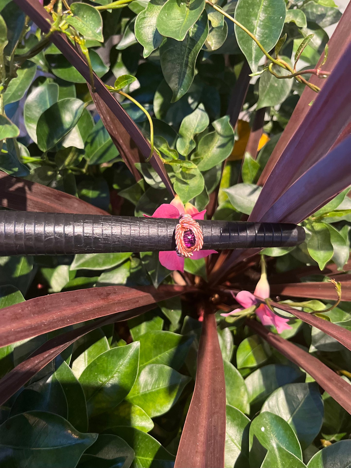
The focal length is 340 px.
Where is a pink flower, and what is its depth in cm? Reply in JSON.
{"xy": [176, 213], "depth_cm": 21.8}
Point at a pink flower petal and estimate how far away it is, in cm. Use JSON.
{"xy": [166, 211], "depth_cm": 21.7}
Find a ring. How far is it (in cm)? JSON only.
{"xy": [188, 236], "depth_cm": 18.9}
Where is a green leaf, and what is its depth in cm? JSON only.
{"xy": [183, 58], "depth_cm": 23.7}
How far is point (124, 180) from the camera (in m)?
0.328
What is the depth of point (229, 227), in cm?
20.1
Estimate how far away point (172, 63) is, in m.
0.238
